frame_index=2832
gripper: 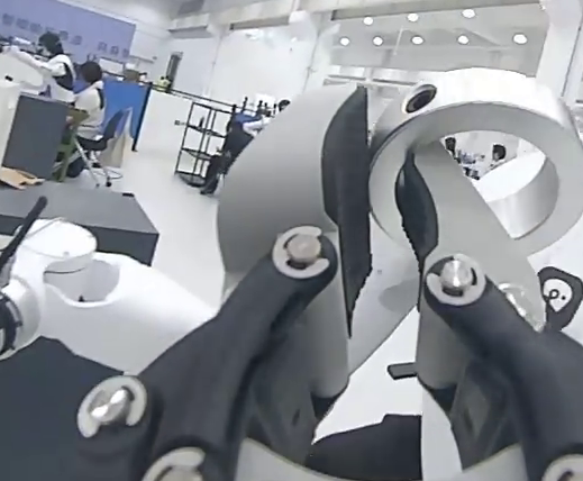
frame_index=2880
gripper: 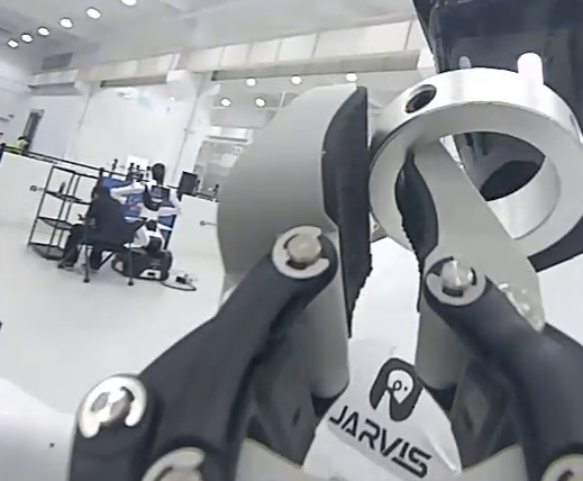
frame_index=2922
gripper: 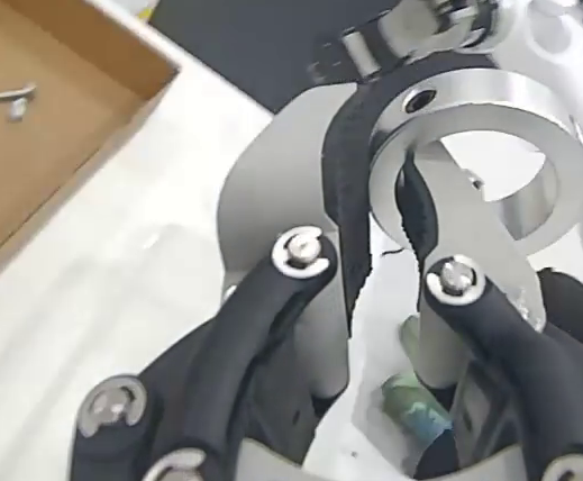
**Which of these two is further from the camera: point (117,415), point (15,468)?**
That's point (15,468).

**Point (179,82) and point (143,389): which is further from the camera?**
Probably point (179,82).

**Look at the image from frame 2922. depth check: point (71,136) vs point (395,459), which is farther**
Probably point (395,459).

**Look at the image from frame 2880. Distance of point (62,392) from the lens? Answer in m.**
3.4 metres, roughly.

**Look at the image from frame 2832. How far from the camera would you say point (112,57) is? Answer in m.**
7.2 metres.

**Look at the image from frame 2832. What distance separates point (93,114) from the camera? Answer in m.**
The depth is 4.4 metres.

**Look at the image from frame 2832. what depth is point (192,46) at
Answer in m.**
Its depth is about 7.5 metres.

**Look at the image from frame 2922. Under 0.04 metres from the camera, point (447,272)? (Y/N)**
N.

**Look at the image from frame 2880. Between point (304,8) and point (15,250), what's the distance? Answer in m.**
My estimate is 4.4 metres.

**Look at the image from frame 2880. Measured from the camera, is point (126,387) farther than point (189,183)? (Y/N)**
N.

